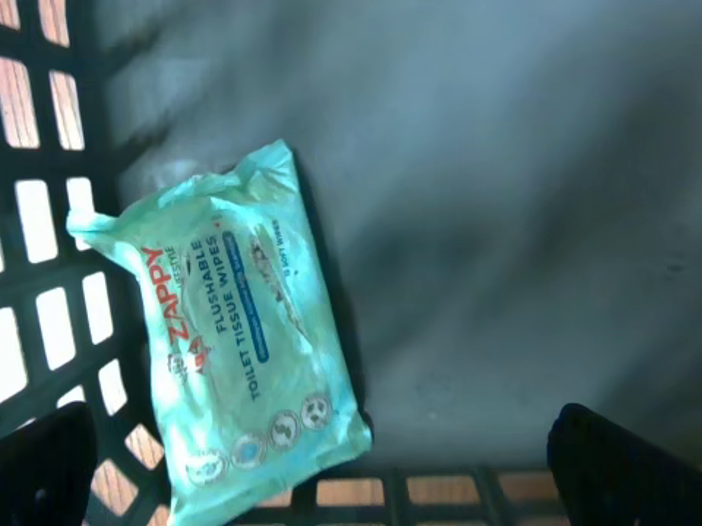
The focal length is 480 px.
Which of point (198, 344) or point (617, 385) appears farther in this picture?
point (617, 385)

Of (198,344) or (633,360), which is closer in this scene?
(198,344)

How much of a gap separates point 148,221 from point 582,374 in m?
0.180

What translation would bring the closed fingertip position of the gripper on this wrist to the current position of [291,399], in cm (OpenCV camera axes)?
(-1.5, 1.8, 8.3)

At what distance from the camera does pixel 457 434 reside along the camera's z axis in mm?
205

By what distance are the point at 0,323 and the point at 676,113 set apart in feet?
0.788

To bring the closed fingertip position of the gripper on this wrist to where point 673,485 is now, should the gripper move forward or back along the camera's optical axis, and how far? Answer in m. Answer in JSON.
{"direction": "back", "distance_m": 0.028}

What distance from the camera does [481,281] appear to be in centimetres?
19.4

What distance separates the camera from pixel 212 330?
0.161 metres

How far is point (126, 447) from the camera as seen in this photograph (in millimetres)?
171

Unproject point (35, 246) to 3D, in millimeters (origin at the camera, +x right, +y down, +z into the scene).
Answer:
(-98, -5, 140)

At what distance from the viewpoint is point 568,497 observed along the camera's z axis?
9.1 centimetres

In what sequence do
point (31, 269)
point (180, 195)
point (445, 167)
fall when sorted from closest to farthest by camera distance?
point (31, 269), point (180, 195), point (445, 167)

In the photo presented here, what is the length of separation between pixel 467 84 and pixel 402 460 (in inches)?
6.11

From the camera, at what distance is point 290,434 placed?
177mm

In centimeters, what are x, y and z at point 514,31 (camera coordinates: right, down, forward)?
(6.0, -8.6, 18.0)

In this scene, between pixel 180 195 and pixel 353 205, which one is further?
pixel 353 205

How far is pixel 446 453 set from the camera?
20.6 cm

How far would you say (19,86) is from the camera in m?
0.137

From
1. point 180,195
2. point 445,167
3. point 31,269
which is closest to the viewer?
point 31,269

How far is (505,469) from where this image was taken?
0.201 meters

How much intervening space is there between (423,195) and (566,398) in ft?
0.343

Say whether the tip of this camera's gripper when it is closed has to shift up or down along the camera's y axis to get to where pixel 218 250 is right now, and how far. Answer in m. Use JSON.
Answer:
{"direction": "up", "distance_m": 0.038}

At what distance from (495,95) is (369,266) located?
0.081 m

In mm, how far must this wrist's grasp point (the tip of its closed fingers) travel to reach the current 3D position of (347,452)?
106

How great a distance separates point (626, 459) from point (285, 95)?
0.157 metres

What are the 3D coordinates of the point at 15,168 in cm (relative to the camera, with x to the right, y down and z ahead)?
(-10.0, -2.8, 13.4)
